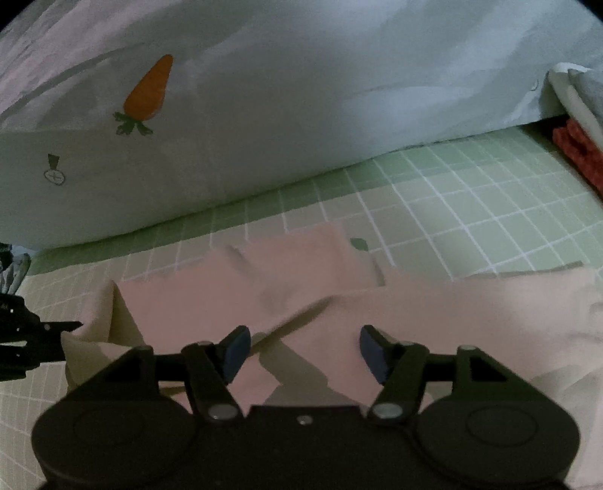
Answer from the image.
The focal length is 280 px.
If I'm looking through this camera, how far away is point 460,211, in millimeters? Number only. 228
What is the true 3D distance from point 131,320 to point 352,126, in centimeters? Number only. 25.7
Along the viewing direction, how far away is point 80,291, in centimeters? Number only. 26.5
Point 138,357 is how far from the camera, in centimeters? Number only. 7.3
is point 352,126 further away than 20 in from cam No.
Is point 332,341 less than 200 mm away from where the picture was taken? Yes.
